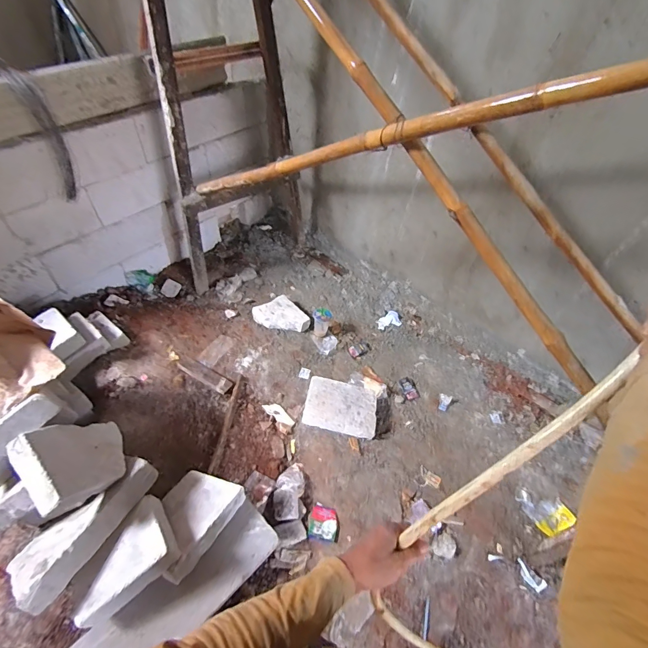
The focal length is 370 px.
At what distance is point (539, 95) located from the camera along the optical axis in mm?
706

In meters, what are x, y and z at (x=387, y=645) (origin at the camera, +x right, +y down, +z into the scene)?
(0.190, 0.961, 1.107)

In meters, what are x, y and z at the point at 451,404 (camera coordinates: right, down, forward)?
(0.563, 0.354, 1.631)

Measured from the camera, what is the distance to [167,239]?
6.201ft

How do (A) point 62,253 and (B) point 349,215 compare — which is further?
(B) point 349,215

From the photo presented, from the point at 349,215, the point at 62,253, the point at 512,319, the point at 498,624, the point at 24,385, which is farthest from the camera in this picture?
the point at 349,215

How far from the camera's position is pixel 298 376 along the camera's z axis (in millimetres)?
1666

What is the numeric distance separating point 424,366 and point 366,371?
281 millimetres

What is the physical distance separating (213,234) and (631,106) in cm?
184.2

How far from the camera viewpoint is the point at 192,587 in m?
1.045

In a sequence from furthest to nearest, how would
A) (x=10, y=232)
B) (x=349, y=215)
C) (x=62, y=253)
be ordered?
(x=349, y=215) → (x=62, y=253) → (x=10, y=232)

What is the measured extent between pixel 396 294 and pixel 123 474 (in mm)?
1474

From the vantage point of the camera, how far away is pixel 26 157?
1.273 meters

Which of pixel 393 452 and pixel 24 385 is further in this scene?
pixel 393 452

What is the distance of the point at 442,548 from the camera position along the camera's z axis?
1.269 meters

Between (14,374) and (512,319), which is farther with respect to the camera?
(512,319)

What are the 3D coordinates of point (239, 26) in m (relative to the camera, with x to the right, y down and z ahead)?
(-0.400, -1.414, 1.758)

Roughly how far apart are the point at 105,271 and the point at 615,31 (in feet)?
6.753

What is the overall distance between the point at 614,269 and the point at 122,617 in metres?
1.836

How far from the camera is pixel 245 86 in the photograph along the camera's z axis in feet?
5.931

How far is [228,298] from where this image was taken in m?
1.940

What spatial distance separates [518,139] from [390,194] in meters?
0.582

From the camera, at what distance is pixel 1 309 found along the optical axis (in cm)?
107.3
